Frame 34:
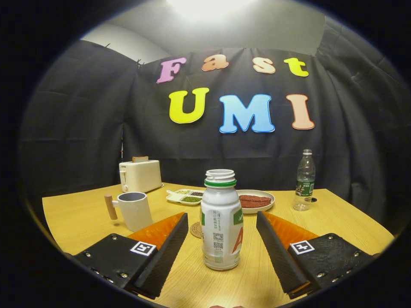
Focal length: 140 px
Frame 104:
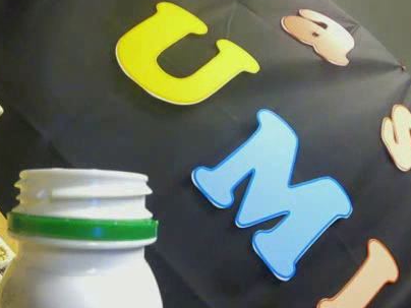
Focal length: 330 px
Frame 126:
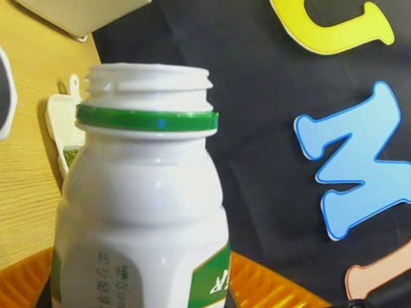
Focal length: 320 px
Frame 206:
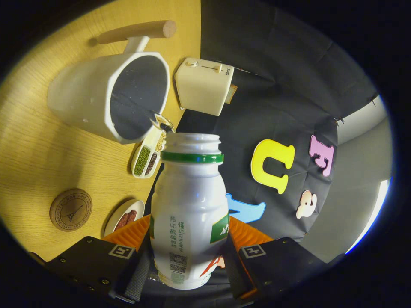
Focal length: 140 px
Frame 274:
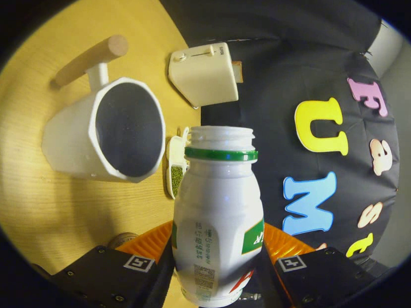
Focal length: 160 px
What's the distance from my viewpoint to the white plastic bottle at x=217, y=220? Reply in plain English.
It's 7.3 cm away.
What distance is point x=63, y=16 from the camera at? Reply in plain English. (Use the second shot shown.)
Depth: 72.8 cm.
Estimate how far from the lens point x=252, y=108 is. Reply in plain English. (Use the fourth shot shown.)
Point x=252, y=108 sits about 71.3 cm away.
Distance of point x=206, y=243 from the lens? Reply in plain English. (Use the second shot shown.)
It's about 64.7 cm away.
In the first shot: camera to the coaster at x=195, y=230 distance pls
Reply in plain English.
About 29.7 cm from the camera.
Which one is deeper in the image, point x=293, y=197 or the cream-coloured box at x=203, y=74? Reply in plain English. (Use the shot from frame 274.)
Point x=293, y=197 sits farther back.
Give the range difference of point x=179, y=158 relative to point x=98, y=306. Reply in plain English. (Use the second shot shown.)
Estimated 61.7 cm.
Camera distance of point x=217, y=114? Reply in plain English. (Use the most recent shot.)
67.7 cm, roughly.
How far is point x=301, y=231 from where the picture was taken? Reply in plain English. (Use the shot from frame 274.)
The depth is 54.4 cm.
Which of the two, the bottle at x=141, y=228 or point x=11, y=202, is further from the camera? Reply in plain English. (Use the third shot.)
Point x=11, y=202, by depth.
